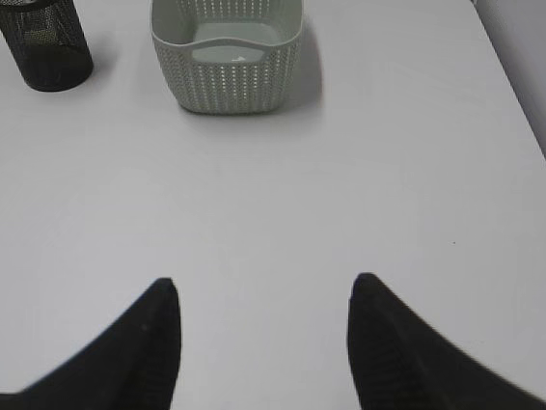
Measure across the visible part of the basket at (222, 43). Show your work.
True span ≈ 13.1 cm
Opposite edges: (157, 56), (298, 56)
Apparent span = 298 - 157 = 141 px
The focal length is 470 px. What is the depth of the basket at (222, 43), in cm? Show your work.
Depth = focal length × true span / apparent span = 470 × 13.1 / 141 = 43.7 cm
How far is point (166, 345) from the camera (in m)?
0.105
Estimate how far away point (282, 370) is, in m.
0.327
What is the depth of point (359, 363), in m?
0.112
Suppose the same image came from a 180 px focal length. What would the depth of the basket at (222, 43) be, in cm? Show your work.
Depth = focal length × true span / apparent span = 180 × 13.1 / 141 = 16.7 cm
